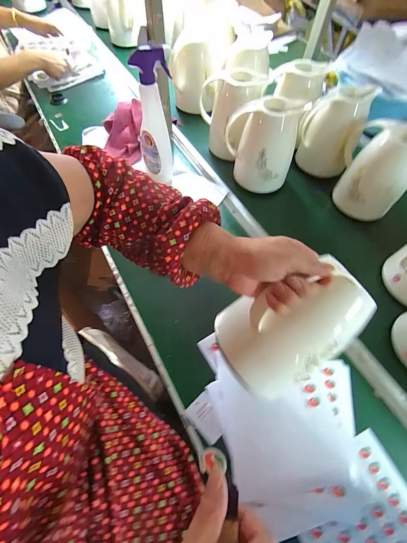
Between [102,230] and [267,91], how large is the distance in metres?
0.580

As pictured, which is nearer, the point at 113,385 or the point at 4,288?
the point at 4,288

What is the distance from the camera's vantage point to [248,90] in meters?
0.657

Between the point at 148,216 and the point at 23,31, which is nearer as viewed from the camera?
the point at 148,216

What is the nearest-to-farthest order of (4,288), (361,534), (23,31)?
1. (4,288)
2. (361,534)
3. (23,31)

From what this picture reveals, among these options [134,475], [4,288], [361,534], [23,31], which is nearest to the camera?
[4,288]

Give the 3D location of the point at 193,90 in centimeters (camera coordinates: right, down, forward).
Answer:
(-3.4, -62.4, 88.7)

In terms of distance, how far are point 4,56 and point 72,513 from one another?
51.08 inches

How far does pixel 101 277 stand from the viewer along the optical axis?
1.074m

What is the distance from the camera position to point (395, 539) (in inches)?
14.98

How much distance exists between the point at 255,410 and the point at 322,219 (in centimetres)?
54.7

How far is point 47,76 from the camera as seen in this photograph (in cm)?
91.9

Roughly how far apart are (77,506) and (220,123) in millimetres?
872

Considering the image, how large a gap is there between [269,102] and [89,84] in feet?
2.437

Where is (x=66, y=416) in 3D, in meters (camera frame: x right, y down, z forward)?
(-0.121, 0.127, 0.226)

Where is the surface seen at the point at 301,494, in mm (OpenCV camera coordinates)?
(151, 344, 398)

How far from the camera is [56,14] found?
131.1 cm

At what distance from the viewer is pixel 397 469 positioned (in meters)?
0.422

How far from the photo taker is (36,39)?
1113 mm

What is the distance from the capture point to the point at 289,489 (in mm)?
398

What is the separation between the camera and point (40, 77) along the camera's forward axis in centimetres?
92.5

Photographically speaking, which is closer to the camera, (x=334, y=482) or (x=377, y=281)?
(x=334, y=482)

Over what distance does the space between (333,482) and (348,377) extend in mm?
170
